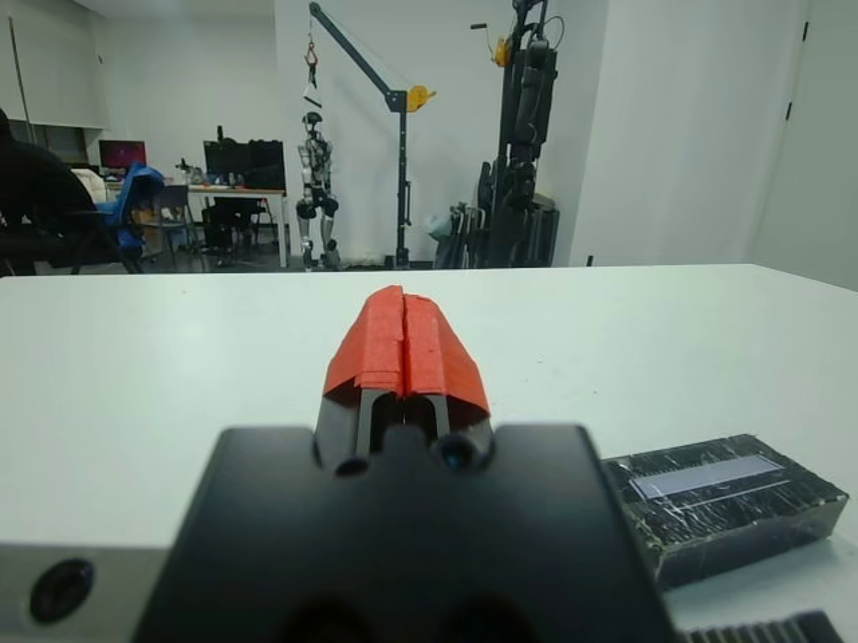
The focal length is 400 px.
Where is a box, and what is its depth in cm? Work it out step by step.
Position in the image: (719, 505)
Opposite edges: (714, 441), (752, 561)
Apparent span = sqrt((752 - 714)^2 + (561 - 441)^2) = 126 px
True span ≈ 5.9 cm
Distance = focal length * true span / apparent span = 400 * 5.9 / 126 = 18.7 cm
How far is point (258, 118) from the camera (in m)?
3.27
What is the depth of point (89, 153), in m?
3.47
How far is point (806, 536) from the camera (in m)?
0.18
